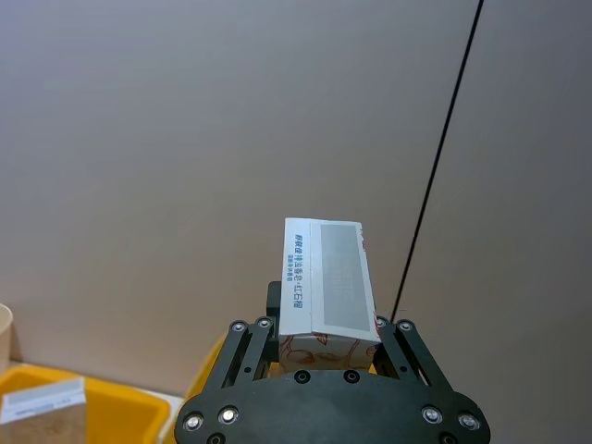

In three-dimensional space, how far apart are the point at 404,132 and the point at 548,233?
About 18.2 centimeters.
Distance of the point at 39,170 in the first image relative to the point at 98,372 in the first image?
I get 26.9 centimeters.
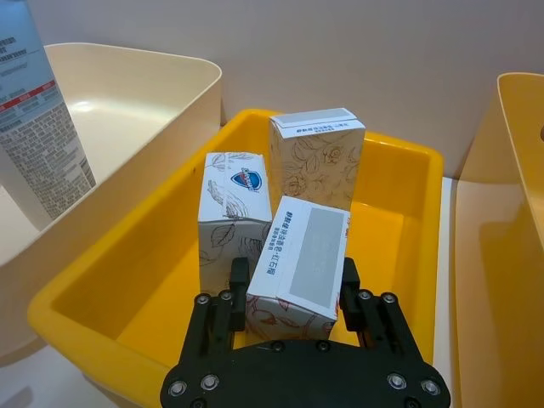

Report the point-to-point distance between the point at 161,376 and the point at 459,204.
Just about 27.9 centimeters.
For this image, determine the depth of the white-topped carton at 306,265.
Somewhere near 14.7 centimeters.
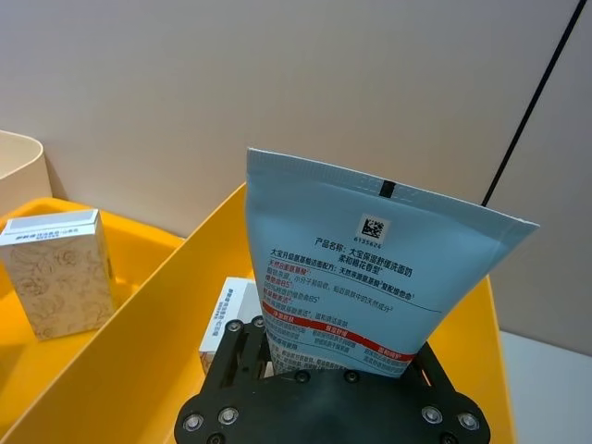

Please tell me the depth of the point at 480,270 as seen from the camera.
Looks like 10.1 centimeters.
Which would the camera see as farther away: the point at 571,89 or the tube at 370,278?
That would be the point at 571,89.
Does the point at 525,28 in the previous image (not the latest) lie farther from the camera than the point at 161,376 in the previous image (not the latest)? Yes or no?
yes
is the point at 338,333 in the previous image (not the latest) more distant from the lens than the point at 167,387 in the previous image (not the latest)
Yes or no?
yes
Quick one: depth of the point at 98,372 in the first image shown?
Somewhere near 47.8 centimeters.
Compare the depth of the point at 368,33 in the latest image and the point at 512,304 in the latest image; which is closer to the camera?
The point at 368,33 in the latest image, I think.
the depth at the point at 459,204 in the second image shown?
It's 30.0 centimeters away.
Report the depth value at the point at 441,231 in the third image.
It's 9.6 centimeters away.
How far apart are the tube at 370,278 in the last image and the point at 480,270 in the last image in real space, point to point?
My estimate is 3.0 centimeters.
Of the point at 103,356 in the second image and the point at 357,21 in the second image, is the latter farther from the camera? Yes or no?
yes
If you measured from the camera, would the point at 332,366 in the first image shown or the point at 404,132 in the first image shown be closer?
The point at 332,366 in the first image shown is closer to the camera.
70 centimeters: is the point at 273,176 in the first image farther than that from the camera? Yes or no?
no
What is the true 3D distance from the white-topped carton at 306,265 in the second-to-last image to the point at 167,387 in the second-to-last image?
Just about 7.1 centimeters.
